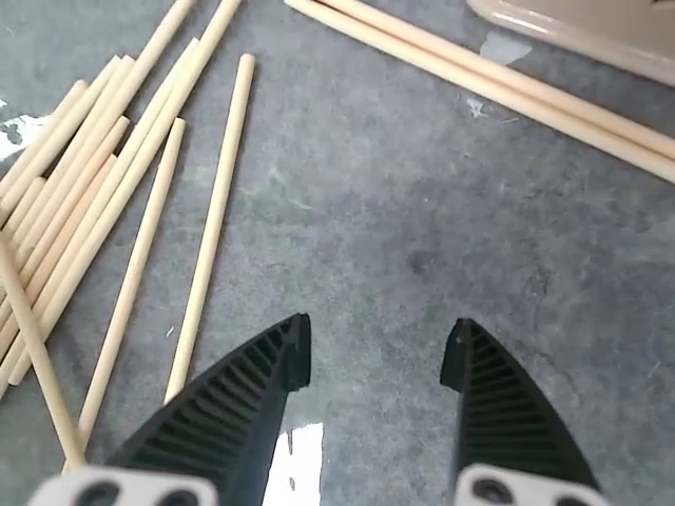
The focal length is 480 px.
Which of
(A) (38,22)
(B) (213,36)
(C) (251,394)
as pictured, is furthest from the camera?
(A) (38,22)

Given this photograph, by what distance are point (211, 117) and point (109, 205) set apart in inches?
2.09

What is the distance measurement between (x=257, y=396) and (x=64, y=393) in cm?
13.5

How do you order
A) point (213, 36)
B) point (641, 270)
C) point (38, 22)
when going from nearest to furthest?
point (641, 270), point (213, 36), point (38, 22)

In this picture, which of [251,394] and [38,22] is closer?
[251,394]

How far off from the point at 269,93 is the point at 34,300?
12.6 cm

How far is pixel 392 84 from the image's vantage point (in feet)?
0.547

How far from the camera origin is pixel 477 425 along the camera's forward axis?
0.090 m

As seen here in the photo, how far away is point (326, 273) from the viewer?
170 millimetres

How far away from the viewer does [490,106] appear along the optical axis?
15.9 cm

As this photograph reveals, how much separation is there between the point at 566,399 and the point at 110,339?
0.163 metres

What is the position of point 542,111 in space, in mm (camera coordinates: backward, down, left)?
(-153, -44, -67)

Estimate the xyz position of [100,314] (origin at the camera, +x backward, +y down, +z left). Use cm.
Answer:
(-19.1, 2.6, 9.2)

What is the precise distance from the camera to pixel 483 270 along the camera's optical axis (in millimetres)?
157

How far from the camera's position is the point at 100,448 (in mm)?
188

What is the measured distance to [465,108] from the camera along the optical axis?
16.1 centimetres

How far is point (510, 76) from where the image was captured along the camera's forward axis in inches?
6.14

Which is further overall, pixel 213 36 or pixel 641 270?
pixel 213 36

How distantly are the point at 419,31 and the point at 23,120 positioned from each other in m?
0.166

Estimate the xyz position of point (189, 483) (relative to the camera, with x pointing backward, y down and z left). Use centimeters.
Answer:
(-7.3, 3.5, 2.2)

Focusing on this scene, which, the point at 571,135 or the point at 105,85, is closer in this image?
the point at 571,135

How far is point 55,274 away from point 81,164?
0.045m

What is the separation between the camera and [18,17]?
207 millimetres
